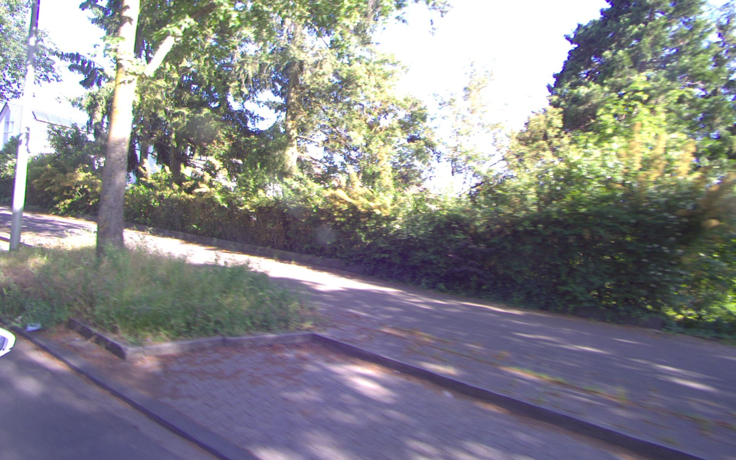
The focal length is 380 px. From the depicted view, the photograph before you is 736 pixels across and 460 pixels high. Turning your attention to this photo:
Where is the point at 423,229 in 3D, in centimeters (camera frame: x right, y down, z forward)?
(125, -23, 873)

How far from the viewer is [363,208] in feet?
33.3

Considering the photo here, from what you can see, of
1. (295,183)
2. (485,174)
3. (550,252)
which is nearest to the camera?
(550,252)

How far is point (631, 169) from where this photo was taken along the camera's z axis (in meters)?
7.31

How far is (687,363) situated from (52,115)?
202ft

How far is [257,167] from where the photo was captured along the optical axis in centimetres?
1316

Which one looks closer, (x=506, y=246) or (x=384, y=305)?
(x=384, y=305)

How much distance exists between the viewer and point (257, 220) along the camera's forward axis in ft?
45.4

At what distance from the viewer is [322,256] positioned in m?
10.9

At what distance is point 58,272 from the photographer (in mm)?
5242

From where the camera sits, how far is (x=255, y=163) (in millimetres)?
13488

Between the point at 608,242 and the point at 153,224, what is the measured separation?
15768 millimetres

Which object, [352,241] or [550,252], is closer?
[550,252]

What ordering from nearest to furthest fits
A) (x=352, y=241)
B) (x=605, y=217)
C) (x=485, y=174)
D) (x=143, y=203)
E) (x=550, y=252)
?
(x=605, y=217), (x=550, y=252), (x=485, y=174), (x=352, y=241), (x=143, y=203)

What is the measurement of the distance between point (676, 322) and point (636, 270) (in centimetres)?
224

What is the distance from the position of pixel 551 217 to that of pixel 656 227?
1722mm

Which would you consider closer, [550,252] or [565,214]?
[565,214]

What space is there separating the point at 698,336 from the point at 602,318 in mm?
1456

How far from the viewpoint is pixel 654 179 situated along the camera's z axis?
6564 mm

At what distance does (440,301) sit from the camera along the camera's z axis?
24.8ft

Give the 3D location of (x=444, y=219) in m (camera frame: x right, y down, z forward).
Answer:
(1.73, -0.48, 8.74)

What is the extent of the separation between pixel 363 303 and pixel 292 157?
29.5 feet

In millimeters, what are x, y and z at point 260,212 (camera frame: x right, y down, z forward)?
(-3554, -877, 12268)
